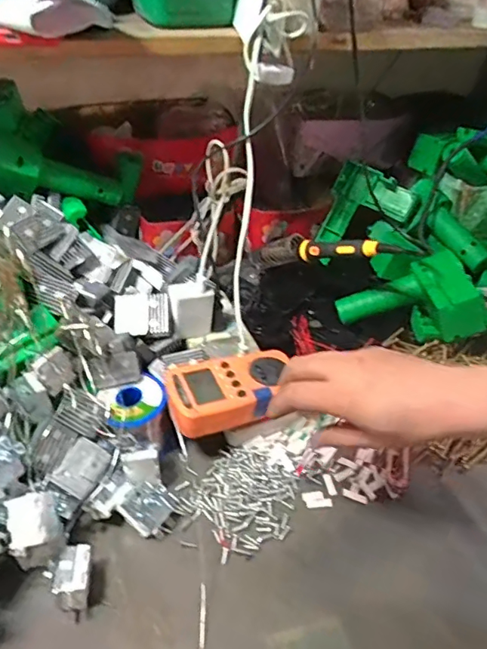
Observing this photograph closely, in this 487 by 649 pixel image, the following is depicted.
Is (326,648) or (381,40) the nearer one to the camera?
(326,648)

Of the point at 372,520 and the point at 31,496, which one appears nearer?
the point at 31,496

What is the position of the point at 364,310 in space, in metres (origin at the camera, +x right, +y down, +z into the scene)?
(0.147, -0.017, 0.626)

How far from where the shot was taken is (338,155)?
85.1 cm

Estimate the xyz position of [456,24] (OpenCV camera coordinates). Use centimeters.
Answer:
(27.4, -38.6, 67.4)

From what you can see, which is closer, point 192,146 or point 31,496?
point 31,496

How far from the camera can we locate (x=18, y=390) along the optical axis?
1.472 ft

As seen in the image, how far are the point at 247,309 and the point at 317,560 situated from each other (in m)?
0.338

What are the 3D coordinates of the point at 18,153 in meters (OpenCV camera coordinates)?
(-0.248, -0.188, 0.575)

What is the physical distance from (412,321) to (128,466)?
0.381m

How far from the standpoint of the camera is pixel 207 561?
0.419 metres

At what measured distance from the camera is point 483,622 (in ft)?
1.304

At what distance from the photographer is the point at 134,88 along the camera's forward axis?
2.724 ft

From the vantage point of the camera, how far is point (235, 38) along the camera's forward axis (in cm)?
53.1

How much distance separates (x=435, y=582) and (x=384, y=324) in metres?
0.309

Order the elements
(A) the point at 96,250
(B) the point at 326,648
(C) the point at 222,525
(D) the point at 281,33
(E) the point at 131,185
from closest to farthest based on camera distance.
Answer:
(B) the point at 326,648 → (C) the point at 222,525 → (D) the point at 281,33 → (A) the point at 96,250 → (E) the point at 131,185

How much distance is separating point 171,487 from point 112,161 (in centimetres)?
46.1

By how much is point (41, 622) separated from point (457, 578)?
33.2 centimetres

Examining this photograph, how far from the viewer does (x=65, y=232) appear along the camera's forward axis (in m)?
0.559

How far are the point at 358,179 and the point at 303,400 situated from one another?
51.0 centimetres

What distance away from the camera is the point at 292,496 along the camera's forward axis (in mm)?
469

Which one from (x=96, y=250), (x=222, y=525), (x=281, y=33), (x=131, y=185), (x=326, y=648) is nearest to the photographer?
(x=326, y=648)

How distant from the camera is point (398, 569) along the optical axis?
423mm
